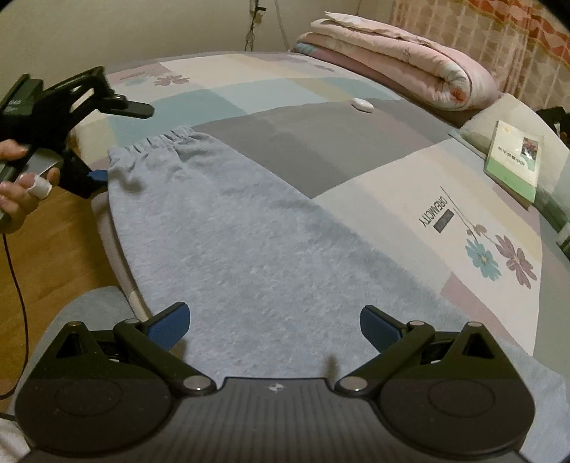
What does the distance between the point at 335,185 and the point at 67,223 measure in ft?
3.37

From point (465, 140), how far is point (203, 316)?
0.83 metres

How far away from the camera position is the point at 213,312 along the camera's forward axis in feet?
0.62

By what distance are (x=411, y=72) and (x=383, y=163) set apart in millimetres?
695

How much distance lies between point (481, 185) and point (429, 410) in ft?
1.95

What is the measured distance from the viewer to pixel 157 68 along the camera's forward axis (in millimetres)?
641

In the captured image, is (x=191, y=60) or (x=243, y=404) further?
(x=191, y=60)

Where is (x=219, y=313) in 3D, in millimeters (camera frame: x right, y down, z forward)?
(-43, 52, 190)

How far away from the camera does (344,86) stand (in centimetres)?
68.4

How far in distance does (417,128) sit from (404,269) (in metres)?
0.52

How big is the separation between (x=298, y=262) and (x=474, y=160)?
62.5 cm

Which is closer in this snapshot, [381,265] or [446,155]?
[381,265]

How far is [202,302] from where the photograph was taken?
194 millimetres

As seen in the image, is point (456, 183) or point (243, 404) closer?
point (243, 404)

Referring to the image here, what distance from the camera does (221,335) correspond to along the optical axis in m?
0.18

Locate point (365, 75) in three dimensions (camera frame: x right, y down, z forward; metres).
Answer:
(0.368, -0.705, 0.894)

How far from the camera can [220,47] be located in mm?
1319

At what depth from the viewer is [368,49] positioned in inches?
32.30

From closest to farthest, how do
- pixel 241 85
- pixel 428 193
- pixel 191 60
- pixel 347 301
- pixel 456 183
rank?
1. pixel 347 301
2. pixel 428 193
3. pixel 456 183
4. pixel 241 85
5. pixel 191 60

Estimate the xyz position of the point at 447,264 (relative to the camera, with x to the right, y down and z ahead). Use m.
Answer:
(0.202, 0.024, 0.267)

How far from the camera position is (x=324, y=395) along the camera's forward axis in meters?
0.05

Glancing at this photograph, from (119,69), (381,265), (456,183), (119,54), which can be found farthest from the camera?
(119,54)

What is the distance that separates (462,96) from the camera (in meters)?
0.61
